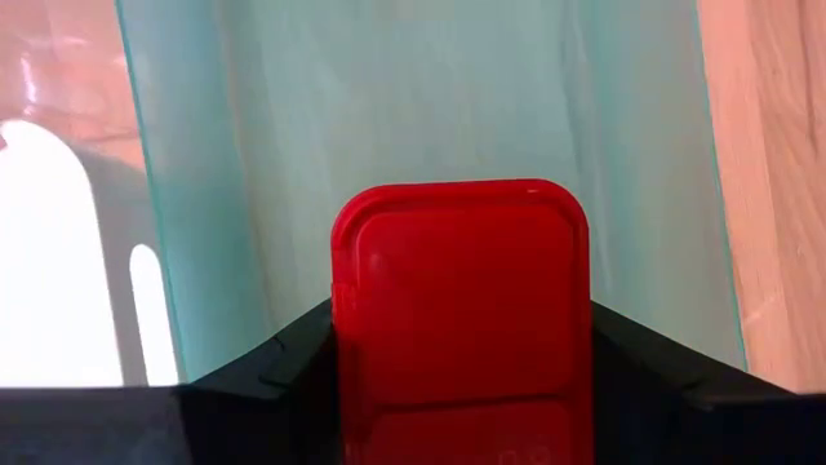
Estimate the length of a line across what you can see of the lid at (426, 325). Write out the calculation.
True size ≈ 4.7 cm
Opposite edges: (333, 328), (590, 321)
Size in pixels = √((590 - 333)² + (328 - 321)²) = 257 px
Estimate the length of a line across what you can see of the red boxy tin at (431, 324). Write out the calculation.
True size ≈ 4.7 cm
Opposite edges: (333, 326), (590, 321)
Size in pixels = √((590 - 333)² + (326 - 321)²) = 257 px
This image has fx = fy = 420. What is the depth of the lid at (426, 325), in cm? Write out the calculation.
Depth = focal length · true size / size in pixels = 420 · 4.7 / 257 = 7.7 cm
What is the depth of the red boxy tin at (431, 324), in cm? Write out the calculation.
Depth = focal length · true size / size in pixels = 420 · 4.7 / 257 = 7.7 cm
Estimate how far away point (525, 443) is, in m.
0.08
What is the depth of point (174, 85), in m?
0.20
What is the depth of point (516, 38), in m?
0.20
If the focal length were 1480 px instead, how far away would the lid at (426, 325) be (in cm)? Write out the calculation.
Depth = focal length · true size / size in pixels = 1480 · 4.7 / 257 = 27.1 cm
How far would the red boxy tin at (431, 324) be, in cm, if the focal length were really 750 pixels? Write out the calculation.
Depth = focal length · true size / size in pixels = 750 · 4.7 / 257 = 13.7 cm
